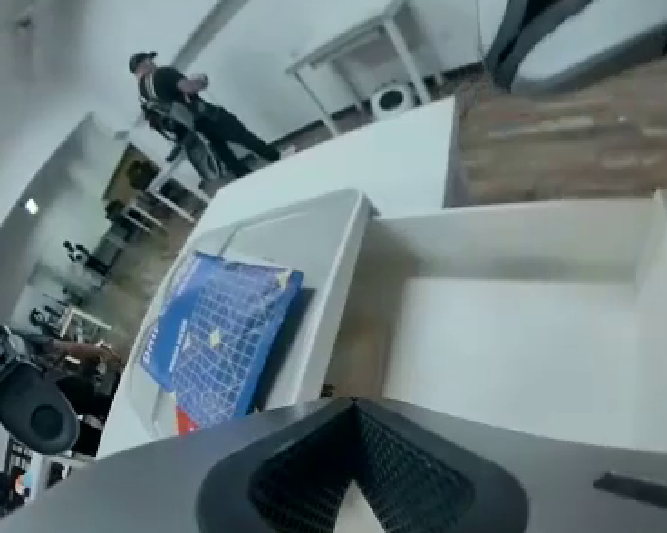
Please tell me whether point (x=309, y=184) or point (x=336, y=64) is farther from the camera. Point (x=336, y=64)
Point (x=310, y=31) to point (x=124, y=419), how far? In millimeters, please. 2499 mm
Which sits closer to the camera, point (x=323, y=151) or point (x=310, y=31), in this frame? Point (x=323, y=151)
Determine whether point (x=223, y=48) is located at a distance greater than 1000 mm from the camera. Yes
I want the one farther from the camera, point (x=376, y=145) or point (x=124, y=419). Point (x=124, y=419)
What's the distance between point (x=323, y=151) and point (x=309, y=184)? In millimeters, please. 74 mm
